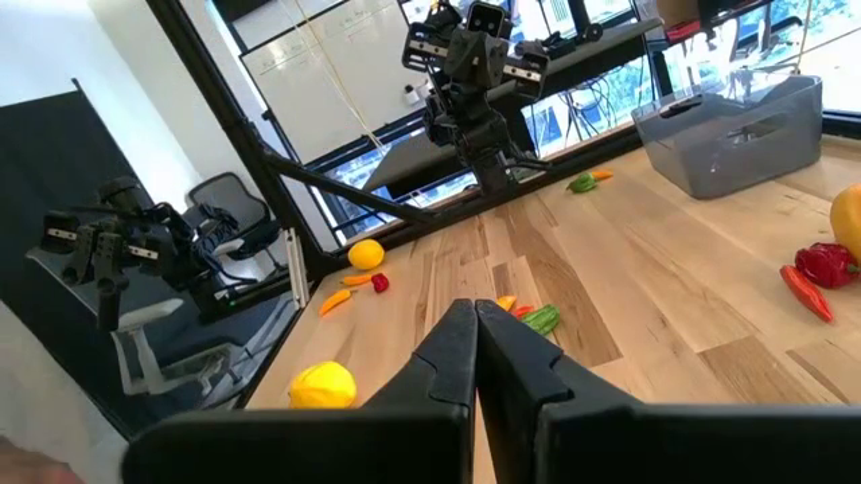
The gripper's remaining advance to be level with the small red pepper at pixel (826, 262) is 180 millimeters.
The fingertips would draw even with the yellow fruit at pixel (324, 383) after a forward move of 229 millimeters.
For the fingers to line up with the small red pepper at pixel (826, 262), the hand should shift 257 millimeters to the right.
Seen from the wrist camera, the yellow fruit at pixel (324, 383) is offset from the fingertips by 114 millimeters to the left.
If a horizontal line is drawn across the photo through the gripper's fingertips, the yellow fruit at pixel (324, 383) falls below it.
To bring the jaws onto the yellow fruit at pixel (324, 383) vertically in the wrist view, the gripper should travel 201 millimeters down.
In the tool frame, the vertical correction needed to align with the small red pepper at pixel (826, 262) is 62 millimeters down.
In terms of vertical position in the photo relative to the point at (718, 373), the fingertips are further up.
